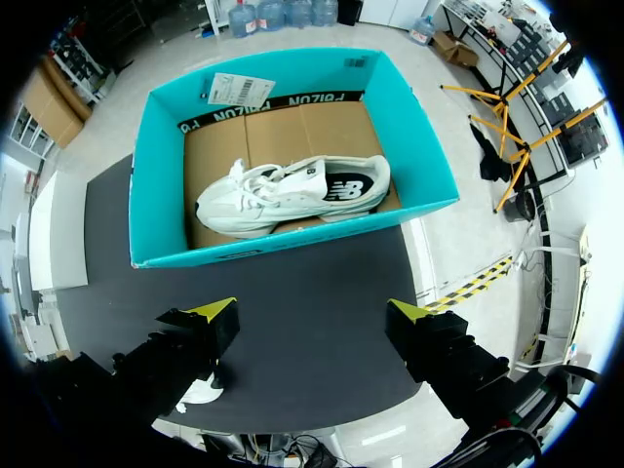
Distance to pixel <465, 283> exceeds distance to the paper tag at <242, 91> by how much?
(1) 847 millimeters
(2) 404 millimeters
1
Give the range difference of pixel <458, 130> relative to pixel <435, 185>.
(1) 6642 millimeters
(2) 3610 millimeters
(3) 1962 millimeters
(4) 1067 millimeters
4
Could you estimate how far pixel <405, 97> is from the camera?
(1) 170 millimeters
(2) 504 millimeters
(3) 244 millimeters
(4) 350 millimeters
3
